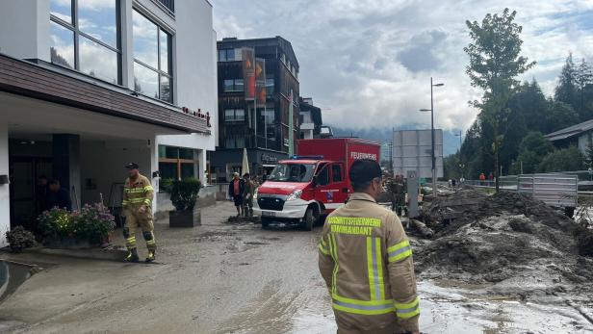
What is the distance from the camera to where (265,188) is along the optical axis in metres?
15.1

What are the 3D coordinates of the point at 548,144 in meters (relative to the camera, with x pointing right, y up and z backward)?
(25.36, 2.23, -50.44)

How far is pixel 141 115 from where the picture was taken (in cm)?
1198

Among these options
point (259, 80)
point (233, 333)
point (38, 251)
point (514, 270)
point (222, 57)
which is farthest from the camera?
point (222, 57)

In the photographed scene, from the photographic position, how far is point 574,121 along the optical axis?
72.6m

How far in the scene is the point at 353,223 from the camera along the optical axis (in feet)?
10.6

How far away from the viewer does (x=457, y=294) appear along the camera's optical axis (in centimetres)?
710

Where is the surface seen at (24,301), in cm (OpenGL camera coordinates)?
(-360, -179, -664)

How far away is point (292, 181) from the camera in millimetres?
15406

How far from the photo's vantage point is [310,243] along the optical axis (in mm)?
12406

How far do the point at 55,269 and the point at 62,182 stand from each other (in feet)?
15.3

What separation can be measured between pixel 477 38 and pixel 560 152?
797 inches

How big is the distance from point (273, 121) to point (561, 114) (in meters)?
44.7

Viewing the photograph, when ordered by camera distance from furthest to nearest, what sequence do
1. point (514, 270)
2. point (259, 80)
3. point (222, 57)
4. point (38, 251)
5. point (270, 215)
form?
1. point (222, 57)
2. point (259, 80)
3. point (270, 215)
4. point (38, 251)
5. point (514, 270)

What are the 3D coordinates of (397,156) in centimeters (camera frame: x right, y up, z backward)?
(382, 40, -1902)

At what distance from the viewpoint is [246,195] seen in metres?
17.7

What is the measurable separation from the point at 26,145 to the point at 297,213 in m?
8.41

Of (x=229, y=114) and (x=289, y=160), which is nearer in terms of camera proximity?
(x=289, y=160)

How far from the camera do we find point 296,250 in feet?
36.8

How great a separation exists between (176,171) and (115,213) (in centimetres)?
474

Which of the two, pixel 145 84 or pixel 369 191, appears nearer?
pixel 369 191

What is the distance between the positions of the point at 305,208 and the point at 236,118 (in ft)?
119

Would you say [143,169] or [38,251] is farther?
[143,169]
